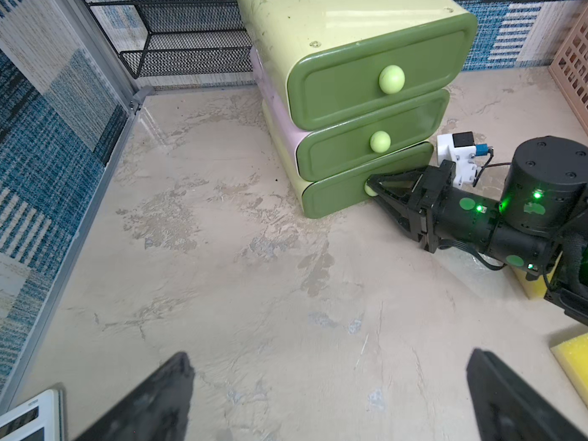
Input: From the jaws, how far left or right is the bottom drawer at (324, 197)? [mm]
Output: Best guess: 15 millimeters left.
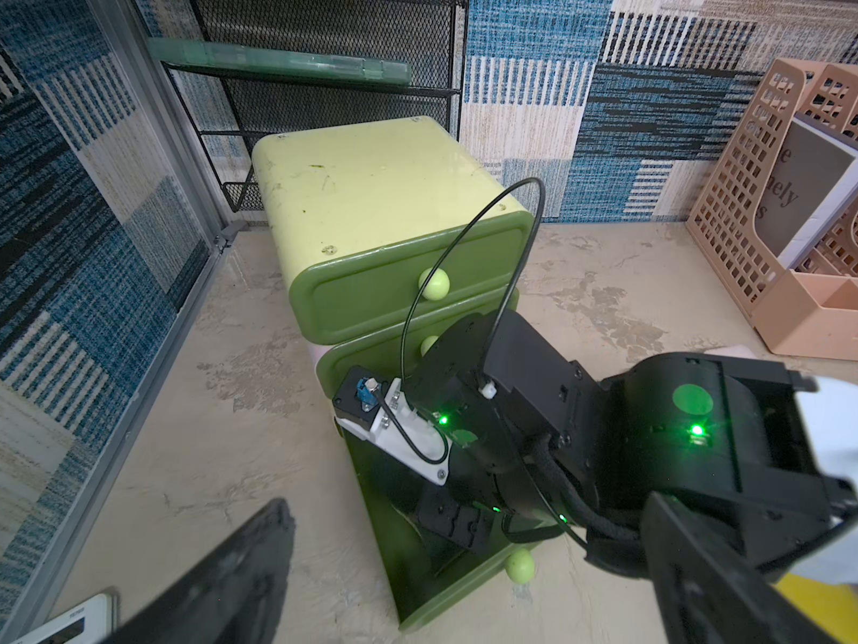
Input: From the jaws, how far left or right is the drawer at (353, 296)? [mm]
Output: Best guess: 90 millimeters left.
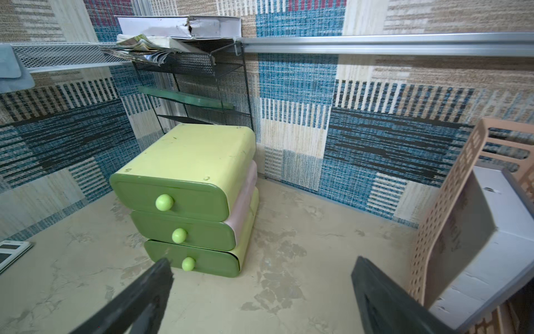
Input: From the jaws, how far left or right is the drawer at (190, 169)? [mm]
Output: Best guess: 120 millimeters left.
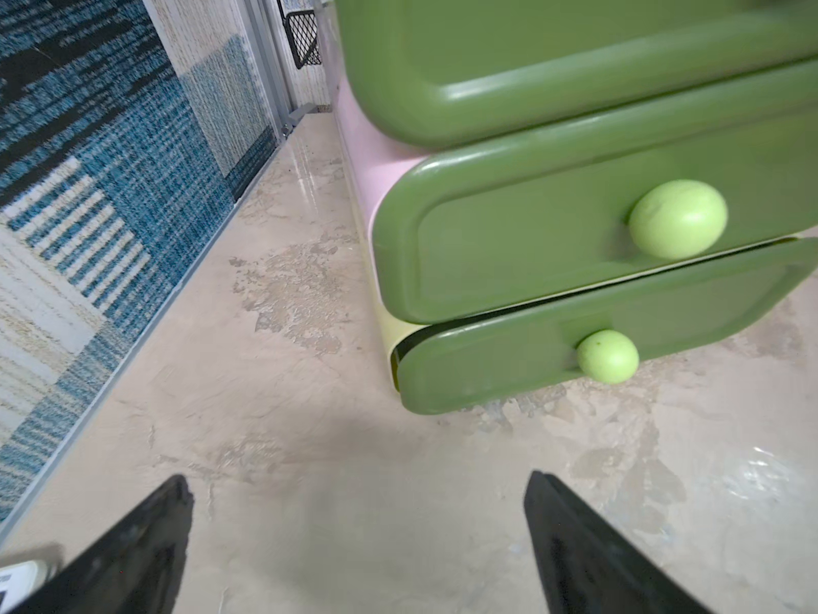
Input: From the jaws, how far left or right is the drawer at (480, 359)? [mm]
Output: Best guess: 53 millimeters right.
